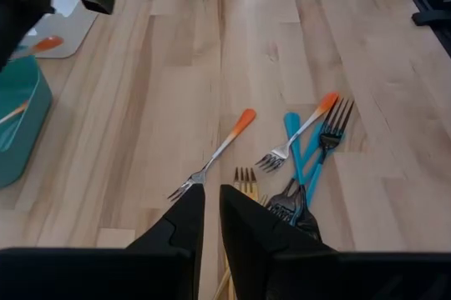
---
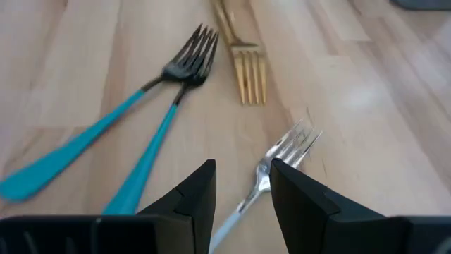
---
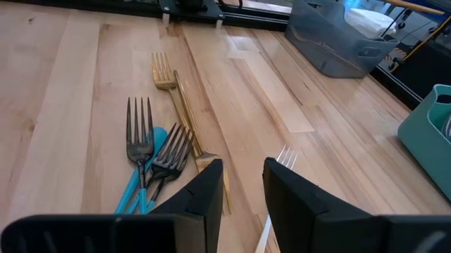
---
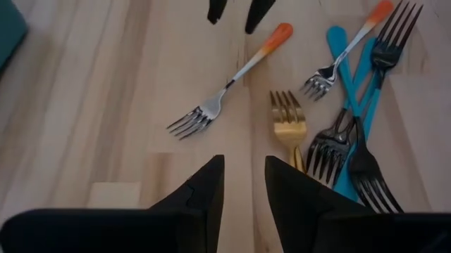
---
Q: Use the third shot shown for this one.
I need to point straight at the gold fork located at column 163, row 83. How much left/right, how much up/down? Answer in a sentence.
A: Jog 8.9 centimetres left and 0.6 centimetres up.
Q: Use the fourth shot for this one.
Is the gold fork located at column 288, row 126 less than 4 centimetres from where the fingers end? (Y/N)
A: N
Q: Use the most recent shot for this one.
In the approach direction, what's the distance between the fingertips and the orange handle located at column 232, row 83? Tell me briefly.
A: 12.8 centimetres or so.
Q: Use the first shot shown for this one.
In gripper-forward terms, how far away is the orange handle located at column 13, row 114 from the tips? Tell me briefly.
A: 30.4 centimetres more.
